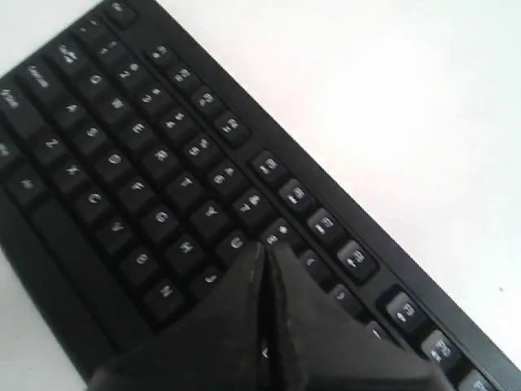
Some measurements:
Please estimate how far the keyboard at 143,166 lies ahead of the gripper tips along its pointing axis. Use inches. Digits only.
3.4
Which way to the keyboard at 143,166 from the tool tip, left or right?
left
